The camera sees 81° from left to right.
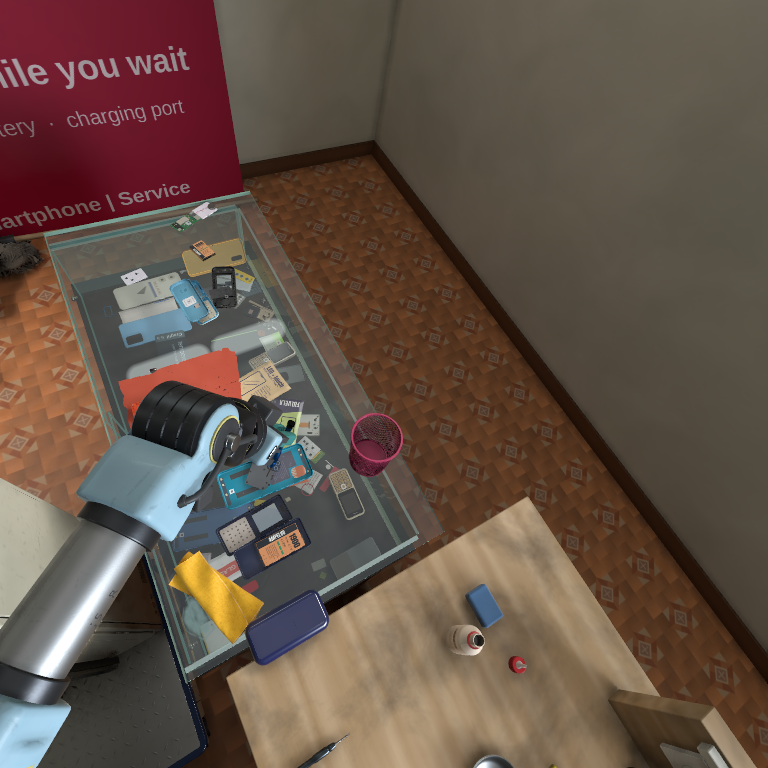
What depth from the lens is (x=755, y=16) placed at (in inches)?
43.10

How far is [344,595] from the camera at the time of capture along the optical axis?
1618mm

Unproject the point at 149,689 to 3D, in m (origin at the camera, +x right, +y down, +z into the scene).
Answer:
(-0.663, 0.864, 1.272)

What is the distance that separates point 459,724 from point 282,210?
240.9 cm

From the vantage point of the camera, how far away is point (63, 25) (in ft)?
5.358

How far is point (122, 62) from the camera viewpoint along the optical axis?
179.4 centimetres

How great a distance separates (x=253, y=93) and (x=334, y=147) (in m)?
0.589

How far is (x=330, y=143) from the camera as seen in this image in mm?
2637

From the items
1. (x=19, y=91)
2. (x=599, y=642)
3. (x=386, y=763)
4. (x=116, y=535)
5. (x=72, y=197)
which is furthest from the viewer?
(x=72, y=197)

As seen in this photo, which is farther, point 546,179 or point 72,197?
point 72,197

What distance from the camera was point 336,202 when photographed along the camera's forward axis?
2.577m

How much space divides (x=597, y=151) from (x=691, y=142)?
1.034 ft

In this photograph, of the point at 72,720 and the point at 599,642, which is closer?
the point at 599,642

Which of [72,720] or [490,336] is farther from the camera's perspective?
[490,336]

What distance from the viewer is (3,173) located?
1.866 m

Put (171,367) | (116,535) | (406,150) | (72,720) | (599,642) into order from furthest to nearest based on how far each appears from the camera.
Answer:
(406,150) > (72,720) > (171,367) > (599,642) > (116,535)

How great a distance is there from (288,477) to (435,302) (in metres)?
1.690

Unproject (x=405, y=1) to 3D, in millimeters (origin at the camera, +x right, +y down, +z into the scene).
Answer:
(101, -1792, 2109)

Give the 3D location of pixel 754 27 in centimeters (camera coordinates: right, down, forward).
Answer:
(90.8, -87.4, 110.3)

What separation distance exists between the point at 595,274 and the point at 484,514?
3.443 feet

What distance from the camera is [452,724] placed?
0.696 meters

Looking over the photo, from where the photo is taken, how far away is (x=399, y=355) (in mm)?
2151

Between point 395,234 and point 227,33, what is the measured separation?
1.159 m
